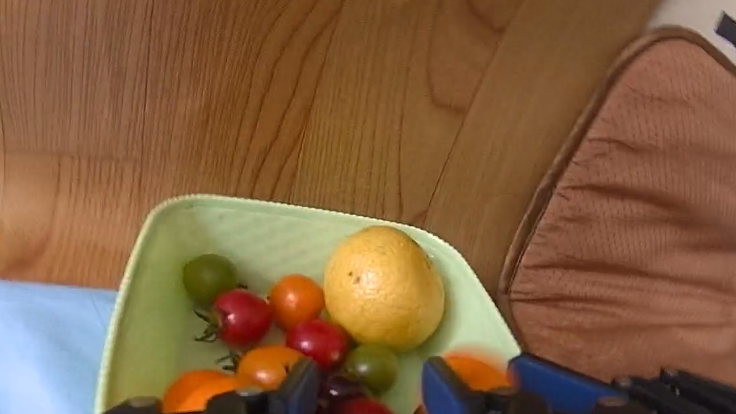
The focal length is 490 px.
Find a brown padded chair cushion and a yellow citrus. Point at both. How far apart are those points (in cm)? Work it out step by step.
Brown padded chair cushion: at (659, 210), depth ~ 33.1 cm
Yellow citrus: at (383, 288), depth ~ 22.9 cm
Offset in the image plane ~ 22.0 cm
Depth offset = 33.1 - 22.9 = 10.2 cm
Straight-line distance = sqrt(offset in the image plane**2 + depth offset**2) = sqrt(22.0**2 + 10.2**2) = 24.2 cm
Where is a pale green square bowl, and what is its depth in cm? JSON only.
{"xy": [149, 264], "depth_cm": 20.5}
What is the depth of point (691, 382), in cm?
15.7
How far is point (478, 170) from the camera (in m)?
0.30
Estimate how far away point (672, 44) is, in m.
0.25
